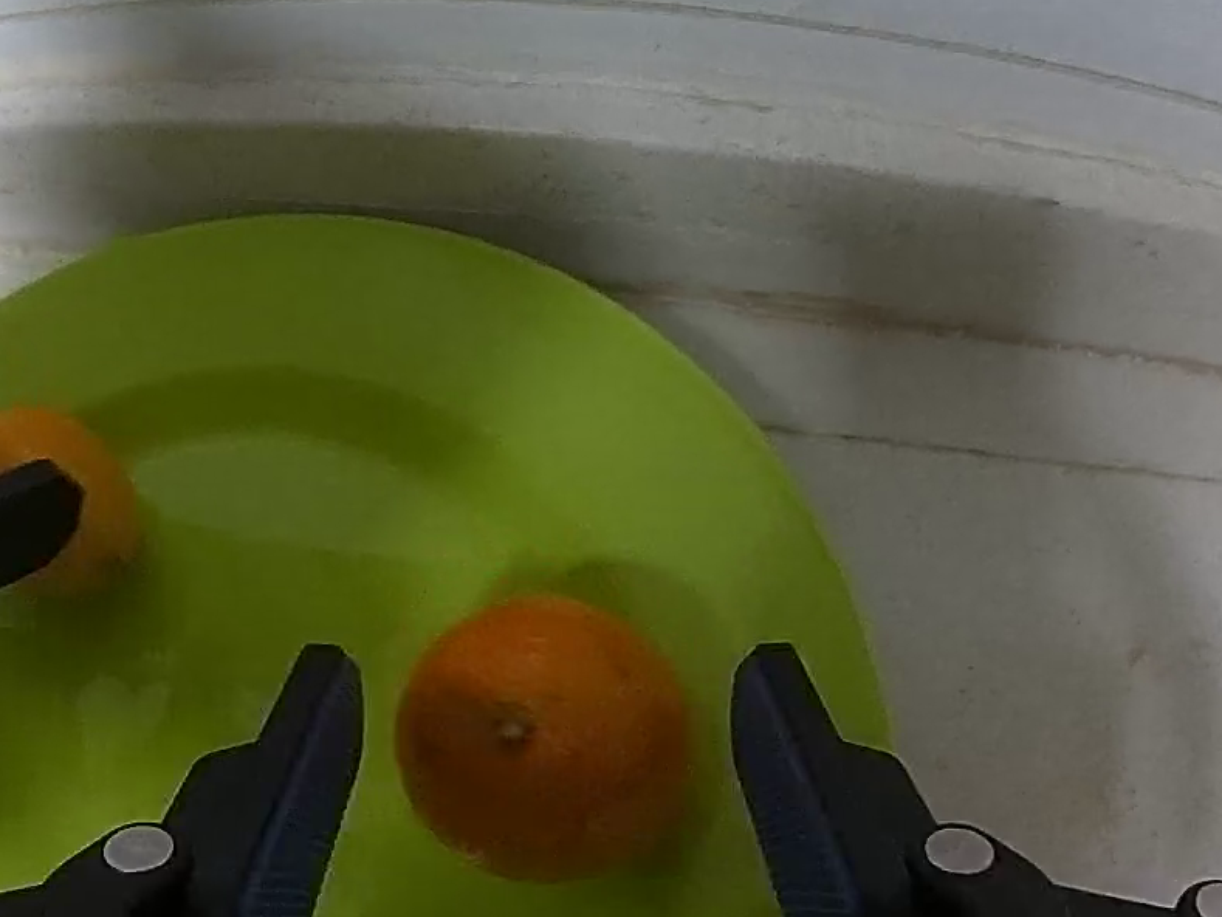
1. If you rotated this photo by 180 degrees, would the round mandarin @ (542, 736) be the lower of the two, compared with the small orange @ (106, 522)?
No.
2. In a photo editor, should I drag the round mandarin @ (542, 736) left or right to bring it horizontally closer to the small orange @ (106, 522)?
Left.
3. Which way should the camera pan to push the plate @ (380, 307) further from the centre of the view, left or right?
Right.
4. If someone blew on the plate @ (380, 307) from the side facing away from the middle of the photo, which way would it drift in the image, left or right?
Right.
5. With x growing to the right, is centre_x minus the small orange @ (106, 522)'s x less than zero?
No.
